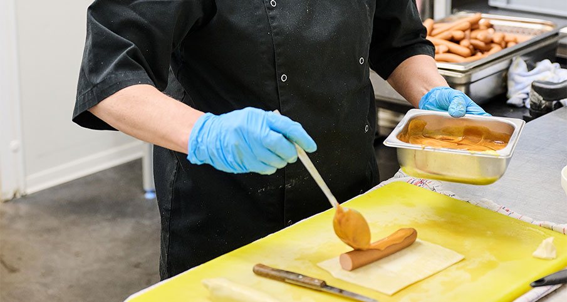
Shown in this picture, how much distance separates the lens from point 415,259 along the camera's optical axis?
4.01ft

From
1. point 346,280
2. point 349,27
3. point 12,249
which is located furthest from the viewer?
point 12,249

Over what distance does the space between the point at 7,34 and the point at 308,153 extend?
251cm

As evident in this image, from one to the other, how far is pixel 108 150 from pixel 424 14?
210cm

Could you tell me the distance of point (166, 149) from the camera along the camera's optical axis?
1.53 meters

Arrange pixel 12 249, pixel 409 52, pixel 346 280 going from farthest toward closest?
pixel 12 249 → pixel 409 52 → pixel 346 280

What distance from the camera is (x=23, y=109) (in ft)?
11.9

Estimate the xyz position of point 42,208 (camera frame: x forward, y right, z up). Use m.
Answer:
(3.60, -1.28, -0.31)

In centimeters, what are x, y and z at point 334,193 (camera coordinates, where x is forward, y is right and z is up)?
(158, 12, -10)

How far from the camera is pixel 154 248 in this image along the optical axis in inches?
127

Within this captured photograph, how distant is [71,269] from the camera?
118 inches

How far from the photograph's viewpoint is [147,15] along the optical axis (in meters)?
1.29

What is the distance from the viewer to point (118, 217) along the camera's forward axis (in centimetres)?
350

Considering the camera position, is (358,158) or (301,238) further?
(358,158)

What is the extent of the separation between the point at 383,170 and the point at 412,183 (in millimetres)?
1060

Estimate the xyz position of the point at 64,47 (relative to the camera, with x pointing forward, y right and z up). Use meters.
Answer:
(3.70, -1.20, 0.57)

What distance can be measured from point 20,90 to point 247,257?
2.74 m

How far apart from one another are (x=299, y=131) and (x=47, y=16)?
2814 millimetres

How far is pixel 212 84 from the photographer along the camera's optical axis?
4.74 feet

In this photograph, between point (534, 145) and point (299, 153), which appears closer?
point (299, 153)

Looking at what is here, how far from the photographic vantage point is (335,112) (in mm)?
1514

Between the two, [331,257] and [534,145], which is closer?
[331,257]

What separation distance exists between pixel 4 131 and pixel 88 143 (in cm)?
52
